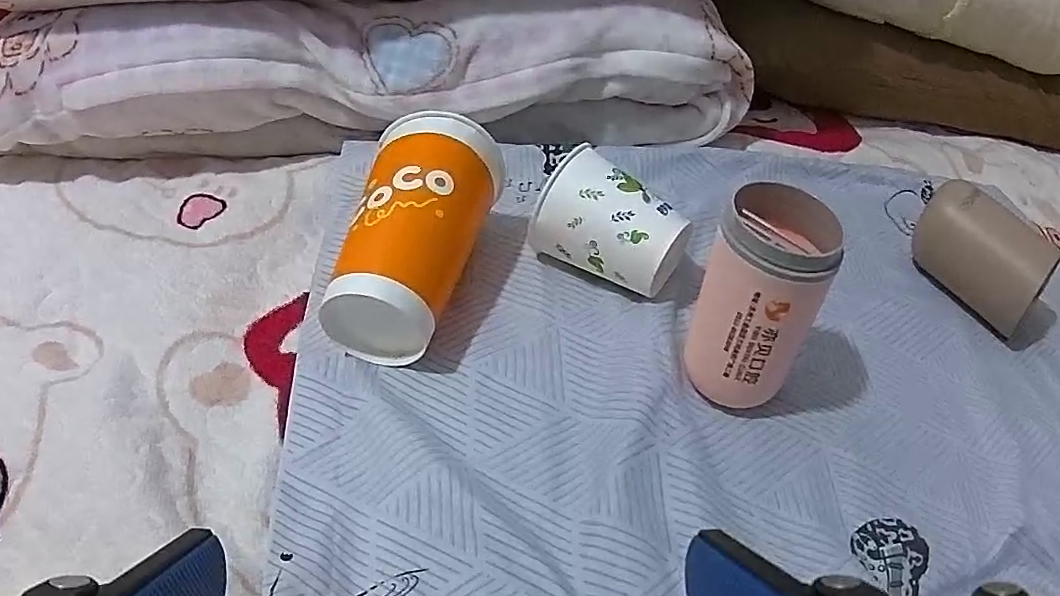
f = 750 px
Operator: If this photo were rotated 180 degrees, which side of the white leaf-print cup located at [596, 217] would the orange cup located at [435, 181] be on: right or left?
(1) right (2) left
Robot: (1) right
Operator: If this photo were printed on thin paper and viewed through the back against a light, would the pink cup located at [779, 240] appear to the right or left of the white leaf-print cup located at [596, 217]?
(1) right (2) left
Robot: (2) left
Operator: Would shoving the pink cup located at [779, 240] rightward bring it closer to the middle of the picture?
(1) no (2) yes
Robot: (1) no
